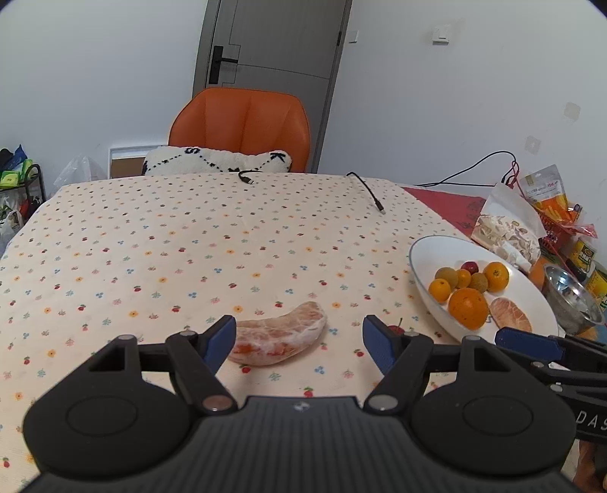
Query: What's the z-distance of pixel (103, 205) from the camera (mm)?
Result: Approximately 334 mm
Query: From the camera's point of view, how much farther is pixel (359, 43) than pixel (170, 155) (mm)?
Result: Approximately 559 mm
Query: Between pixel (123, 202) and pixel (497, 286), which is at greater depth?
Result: Pixel (123, 202)
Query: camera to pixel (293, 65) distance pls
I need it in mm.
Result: Approximately 1469 mm
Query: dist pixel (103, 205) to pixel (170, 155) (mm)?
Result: Approximately 513 mm
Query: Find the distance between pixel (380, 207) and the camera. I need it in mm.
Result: Approximately 469 mm
